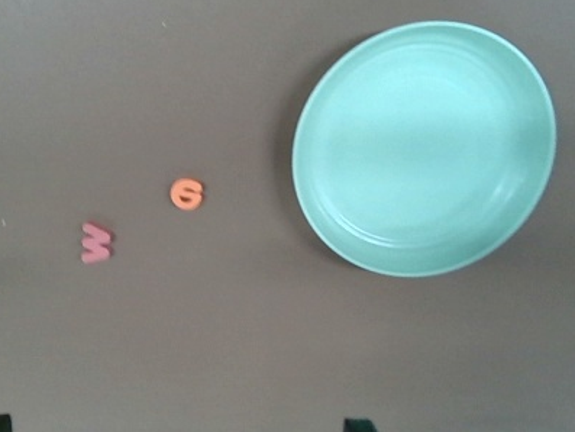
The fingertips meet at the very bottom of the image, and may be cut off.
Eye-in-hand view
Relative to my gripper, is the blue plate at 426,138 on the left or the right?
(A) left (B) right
B
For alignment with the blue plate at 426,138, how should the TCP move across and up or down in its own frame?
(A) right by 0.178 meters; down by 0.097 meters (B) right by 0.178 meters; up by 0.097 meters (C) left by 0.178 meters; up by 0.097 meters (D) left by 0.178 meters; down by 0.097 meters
B
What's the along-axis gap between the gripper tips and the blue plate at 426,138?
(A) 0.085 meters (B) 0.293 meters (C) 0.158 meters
B
